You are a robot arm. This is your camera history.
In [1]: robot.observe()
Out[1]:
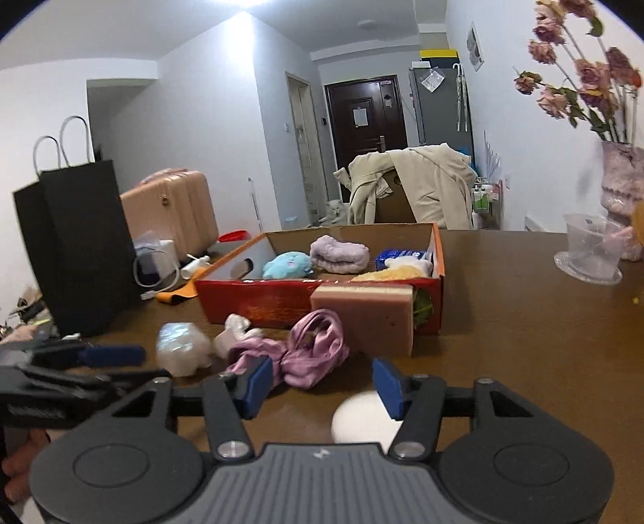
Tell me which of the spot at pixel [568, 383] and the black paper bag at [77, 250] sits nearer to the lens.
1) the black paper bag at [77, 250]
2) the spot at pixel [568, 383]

2

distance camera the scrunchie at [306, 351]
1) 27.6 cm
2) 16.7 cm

1

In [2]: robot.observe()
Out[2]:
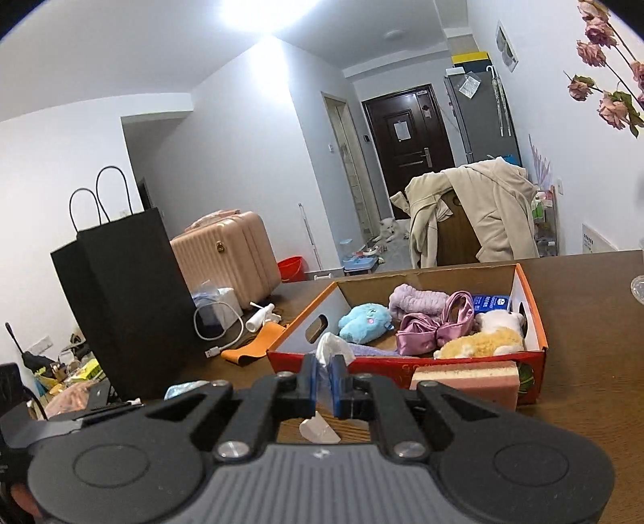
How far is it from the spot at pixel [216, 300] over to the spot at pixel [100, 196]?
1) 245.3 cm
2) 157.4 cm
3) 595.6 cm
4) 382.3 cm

1

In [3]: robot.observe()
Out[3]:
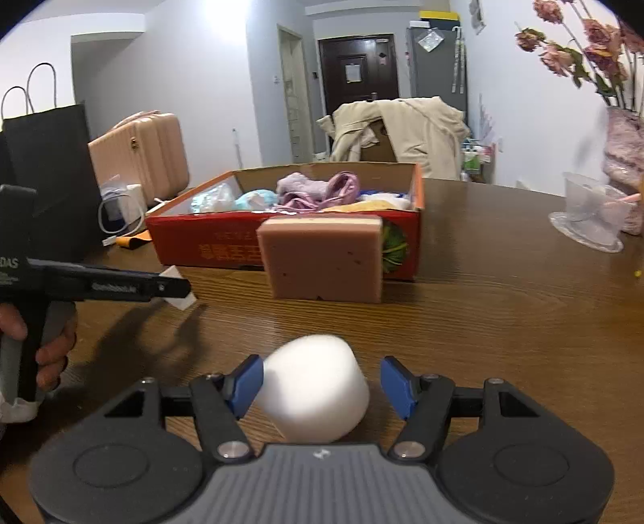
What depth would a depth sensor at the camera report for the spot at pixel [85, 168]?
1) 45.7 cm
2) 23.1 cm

1

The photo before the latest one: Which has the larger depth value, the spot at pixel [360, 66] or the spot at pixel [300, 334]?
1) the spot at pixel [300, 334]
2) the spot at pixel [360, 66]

2

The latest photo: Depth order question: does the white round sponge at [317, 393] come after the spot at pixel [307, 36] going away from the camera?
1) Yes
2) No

2

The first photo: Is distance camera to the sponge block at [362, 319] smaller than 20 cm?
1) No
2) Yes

1

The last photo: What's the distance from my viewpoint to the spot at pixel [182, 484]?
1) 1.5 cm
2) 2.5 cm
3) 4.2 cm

3

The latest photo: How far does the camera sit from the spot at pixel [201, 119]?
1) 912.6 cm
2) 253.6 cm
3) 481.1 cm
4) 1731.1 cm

2

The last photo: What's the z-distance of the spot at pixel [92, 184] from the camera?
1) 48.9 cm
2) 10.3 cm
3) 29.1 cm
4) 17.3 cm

1

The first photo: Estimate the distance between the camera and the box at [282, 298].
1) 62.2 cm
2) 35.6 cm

2

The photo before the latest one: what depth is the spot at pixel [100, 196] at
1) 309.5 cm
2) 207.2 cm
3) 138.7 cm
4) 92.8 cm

2

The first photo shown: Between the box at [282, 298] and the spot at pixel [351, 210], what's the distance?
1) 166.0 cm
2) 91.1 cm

2

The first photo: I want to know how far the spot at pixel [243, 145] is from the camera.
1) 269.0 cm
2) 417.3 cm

1

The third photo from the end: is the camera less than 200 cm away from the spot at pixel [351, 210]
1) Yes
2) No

1

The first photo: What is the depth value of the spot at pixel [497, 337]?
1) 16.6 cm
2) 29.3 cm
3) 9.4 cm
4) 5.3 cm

2

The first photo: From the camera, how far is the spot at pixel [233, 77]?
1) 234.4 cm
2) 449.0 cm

1

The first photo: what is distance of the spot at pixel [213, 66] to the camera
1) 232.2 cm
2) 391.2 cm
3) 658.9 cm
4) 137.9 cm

1

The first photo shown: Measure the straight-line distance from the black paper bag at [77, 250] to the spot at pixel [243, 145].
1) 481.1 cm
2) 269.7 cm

2

